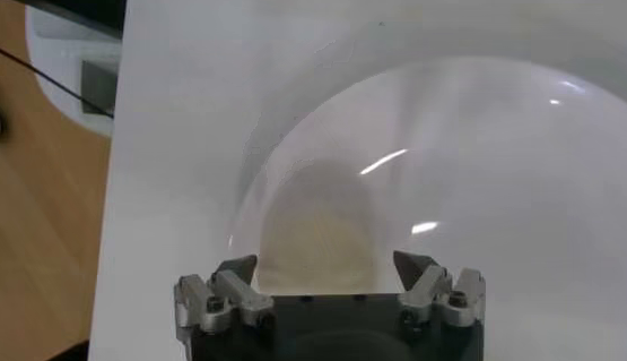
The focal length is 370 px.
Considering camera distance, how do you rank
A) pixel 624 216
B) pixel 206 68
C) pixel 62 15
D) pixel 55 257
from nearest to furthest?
pixel 624 216, pixel 206 68, pixel 62 15, pixel 55 257

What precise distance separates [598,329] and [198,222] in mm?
284

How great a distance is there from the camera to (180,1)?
0.290 metres

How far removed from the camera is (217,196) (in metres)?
0.285

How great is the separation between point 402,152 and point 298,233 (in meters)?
0.090

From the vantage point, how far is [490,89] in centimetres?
23.4

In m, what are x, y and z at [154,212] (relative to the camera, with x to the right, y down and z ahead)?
(-0.125, 0.025, 0.293)

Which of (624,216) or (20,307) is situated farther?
(20,307)

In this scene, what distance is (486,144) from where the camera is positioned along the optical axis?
0.796 feet

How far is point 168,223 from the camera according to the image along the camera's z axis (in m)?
0.291

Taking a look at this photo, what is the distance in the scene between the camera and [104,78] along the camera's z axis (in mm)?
904

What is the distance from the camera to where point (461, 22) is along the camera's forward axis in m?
0.259

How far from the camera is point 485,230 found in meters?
0.248

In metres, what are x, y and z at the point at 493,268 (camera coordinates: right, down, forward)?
(0.121, 0.059, 0.247)

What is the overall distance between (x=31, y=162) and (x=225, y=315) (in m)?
1.322

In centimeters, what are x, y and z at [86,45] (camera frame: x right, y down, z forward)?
(-51.8, -30.6, 84.8)

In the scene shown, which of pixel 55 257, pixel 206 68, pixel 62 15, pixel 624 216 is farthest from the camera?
pixel 55 257

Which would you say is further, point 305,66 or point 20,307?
point 20,307

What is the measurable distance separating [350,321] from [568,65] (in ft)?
0.761

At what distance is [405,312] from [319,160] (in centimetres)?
13.0

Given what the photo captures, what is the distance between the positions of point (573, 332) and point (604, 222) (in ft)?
0.242

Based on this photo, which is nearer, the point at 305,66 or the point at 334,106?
the point at 334,106

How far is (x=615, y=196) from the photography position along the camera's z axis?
0.230 meters
